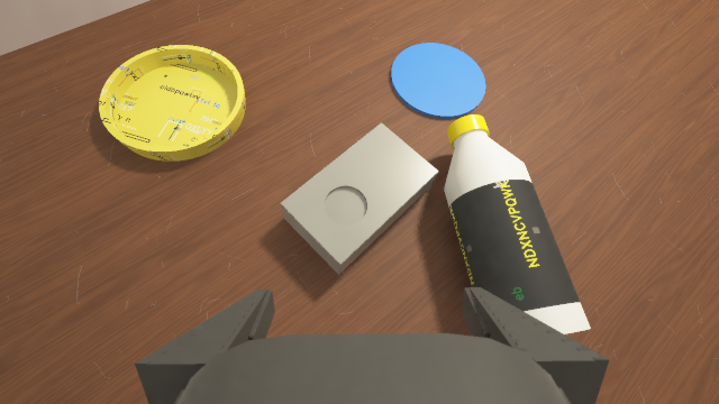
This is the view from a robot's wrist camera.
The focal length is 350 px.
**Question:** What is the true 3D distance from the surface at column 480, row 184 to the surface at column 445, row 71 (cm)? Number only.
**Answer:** 15.8

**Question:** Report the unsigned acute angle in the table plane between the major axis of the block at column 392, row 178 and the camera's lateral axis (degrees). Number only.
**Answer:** 45

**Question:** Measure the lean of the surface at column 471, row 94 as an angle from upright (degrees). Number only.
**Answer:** 90

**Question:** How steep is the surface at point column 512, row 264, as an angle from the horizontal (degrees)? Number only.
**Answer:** 30

